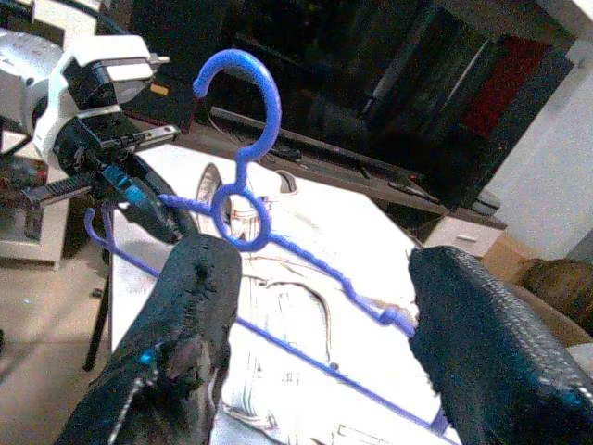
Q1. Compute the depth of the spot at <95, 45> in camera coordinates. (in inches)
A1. 9.6 in

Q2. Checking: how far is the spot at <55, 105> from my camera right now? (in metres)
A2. 0.270 m

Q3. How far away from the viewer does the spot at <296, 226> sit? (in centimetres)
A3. 66.9 cm

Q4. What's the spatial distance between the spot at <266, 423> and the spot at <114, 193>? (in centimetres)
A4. 22.3 cm

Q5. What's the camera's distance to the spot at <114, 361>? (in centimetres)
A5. 6.1 cm

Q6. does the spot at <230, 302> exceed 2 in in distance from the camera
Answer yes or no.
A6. yes

